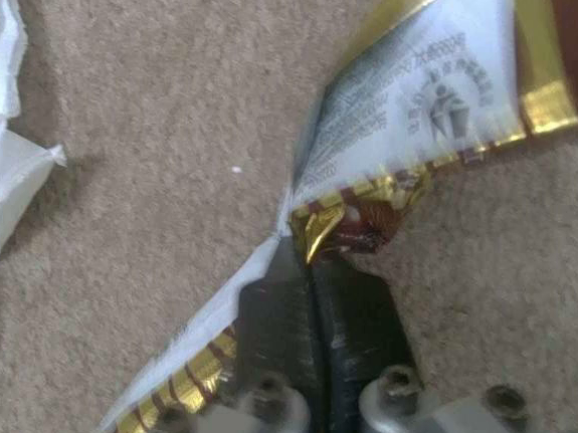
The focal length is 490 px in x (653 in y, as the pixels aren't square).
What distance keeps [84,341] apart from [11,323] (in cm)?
2.1

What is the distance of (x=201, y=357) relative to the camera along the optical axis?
0.117 meters

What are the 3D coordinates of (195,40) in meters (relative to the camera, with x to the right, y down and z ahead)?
(-0.026, -0.036, 0.136)

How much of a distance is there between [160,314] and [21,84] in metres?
0.062

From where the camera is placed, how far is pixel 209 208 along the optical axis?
133mm

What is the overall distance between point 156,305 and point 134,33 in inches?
2.24

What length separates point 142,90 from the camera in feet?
0.442

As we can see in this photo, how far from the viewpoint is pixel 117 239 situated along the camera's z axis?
13.2cm

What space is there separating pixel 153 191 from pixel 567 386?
0.115 meters

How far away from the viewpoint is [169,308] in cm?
13.1

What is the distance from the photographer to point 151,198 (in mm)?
133

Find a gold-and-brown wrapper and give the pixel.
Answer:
[461,90]

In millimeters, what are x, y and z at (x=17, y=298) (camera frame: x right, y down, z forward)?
(-75, 17, 130)

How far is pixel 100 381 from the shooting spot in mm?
129

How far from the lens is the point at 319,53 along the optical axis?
0.136 m
